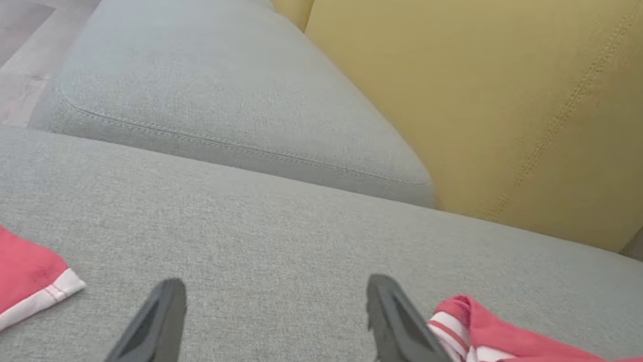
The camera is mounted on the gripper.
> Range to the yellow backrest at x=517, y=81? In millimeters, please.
690
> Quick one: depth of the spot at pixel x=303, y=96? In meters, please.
0.720
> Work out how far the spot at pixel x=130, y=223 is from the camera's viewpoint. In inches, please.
10.8
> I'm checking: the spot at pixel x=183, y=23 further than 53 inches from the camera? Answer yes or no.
no
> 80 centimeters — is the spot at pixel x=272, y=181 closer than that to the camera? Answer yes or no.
yes
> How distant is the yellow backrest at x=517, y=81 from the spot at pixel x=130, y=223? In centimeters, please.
59.0
